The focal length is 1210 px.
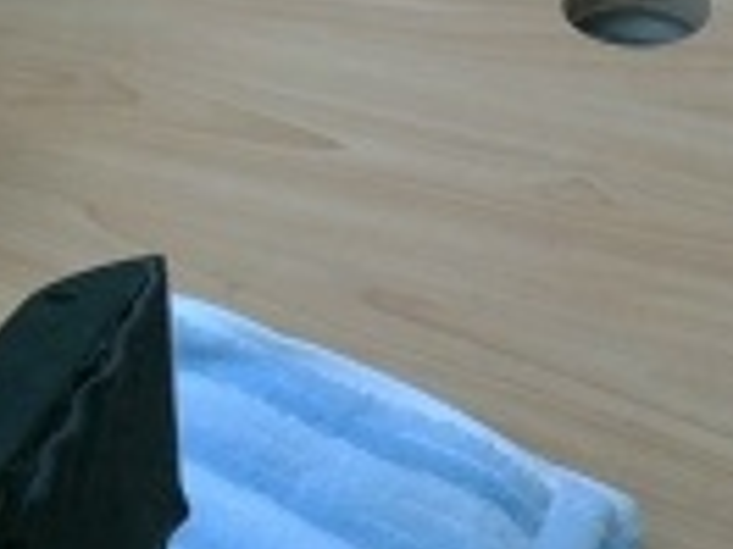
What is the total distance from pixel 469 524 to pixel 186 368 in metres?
0.074

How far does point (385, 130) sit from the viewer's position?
14.41 inches

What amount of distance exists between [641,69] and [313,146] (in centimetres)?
10.6

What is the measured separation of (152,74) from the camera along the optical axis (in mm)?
397

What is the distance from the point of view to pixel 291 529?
0.814 ft

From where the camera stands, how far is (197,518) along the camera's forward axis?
0.251 m

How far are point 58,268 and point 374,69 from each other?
0.120 m

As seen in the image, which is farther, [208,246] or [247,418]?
[208,246]

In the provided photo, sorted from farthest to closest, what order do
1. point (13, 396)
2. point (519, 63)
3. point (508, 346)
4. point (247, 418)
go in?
point (519, 63)
point (508, 346)
point (247, 418)
point (13, 396)

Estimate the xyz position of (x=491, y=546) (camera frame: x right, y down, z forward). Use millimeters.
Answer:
(24, 52, 232)

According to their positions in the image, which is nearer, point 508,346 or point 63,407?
point 63,407

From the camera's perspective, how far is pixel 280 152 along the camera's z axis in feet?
1.192

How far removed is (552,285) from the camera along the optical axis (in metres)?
0.313

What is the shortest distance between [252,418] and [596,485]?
2.91 inches

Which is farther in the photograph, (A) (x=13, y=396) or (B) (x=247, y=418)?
(B) (x=247, y=418)

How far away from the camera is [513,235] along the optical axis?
32.8 centimetres

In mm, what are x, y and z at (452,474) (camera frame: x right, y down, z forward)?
(18, 40, 242)

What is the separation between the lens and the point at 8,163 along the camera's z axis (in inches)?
14.59

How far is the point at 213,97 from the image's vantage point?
38.6cm

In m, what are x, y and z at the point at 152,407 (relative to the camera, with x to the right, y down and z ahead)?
(-0.016, 0.010, 0.093)

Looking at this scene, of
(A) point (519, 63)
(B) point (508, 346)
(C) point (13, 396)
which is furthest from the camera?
(A) point (519, 63)

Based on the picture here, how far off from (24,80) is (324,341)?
0.160m

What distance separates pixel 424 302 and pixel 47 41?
0.183 m
